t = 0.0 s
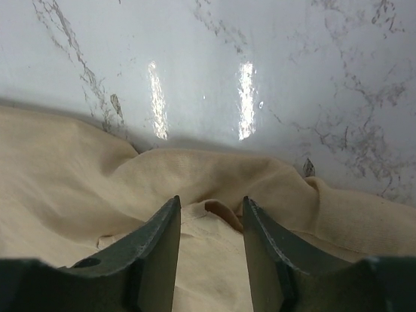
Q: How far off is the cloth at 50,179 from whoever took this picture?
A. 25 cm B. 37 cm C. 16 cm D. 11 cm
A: A
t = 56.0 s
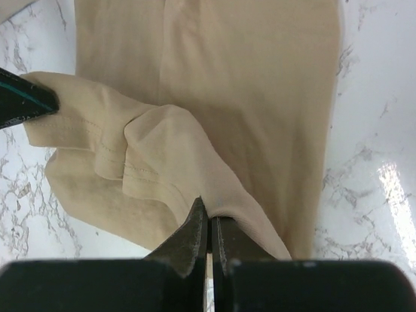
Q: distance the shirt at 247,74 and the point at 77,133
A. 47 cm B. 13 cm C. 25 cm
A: B
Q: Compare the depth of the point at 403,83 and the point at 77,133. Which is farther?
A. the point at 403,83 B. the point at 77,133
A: B
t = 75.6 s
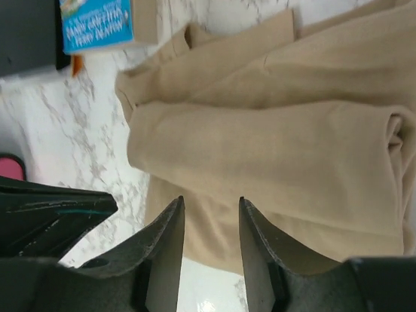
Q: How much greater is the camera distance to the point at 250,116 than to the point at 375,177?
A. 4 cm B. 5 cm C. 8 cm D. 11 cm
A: B
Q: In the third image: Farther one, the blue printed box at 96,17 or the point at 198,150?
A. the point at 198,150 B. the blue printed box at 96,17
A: B
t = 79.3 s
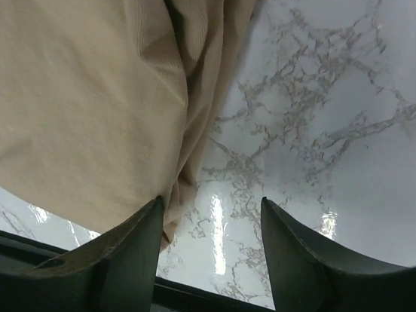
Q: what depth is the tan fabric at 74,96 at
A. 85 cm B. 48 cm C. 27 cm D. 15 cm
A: D
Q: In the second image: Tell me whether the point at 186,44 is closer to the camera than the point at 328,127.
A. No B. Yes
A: A
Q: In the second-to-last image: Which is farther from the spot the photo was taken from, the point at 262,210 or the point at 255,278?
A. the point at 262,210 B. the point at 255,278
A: A
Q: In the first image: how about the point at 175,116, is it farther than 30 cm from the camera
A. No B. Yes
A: A
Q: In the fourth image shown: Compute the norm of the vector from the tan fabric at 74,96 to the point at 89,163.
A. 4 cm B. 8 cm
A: A
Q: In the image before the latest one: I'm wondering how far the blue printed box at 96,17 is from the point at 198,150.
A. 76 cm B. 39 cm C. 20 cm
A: C
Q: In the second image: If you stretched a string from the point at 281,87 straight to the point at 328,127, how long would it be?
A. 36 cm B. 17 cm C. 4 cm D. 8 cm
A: C
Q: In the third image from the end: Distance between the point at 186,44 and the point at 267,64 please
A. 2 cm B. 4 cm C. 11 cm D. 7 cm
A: D
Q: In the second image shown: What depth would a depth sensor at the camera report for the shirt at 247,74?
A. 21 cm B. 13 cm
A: A
